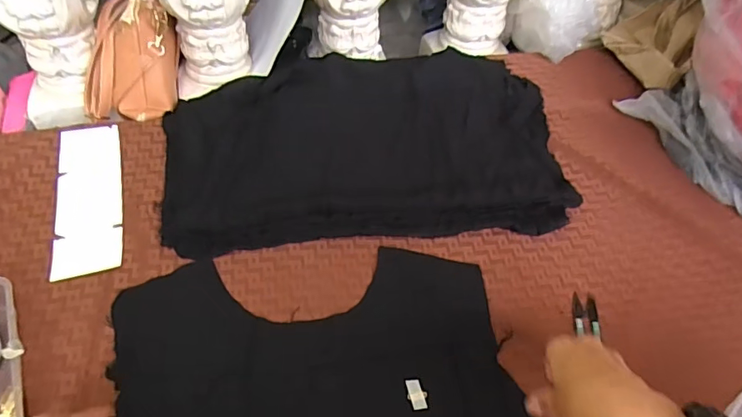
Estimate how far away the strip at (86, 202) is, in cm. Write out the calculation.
Endpoints: (86, 128), (86, 275)
Real size ~ 17.8 cm
Size in pixels = 275 - 128 = 147 px
Focal length ~ 500 px
Distance from the camera = focal length * real size / size in pixels = 500 * 17.8 / 147 = 60.5 cm
